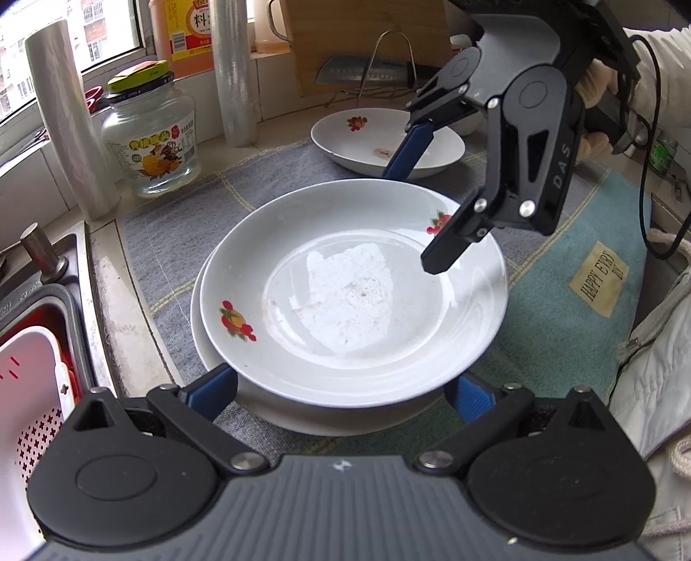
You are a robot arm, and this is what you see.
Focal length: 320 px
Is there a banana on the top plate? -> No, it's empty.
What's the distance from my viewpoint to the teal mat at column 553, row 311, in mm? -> About 224 mm.
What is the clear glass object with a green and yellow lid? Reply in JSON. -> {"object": "jar"}
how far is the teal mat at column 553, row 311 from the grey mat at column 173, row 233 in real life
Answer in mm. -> About 347 mm.
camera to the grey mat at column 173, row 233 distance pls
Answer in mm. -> About 274 mm.
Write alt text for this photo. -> Black grippers with blue pads around white floral plates on a mat beside a kitchen sink.
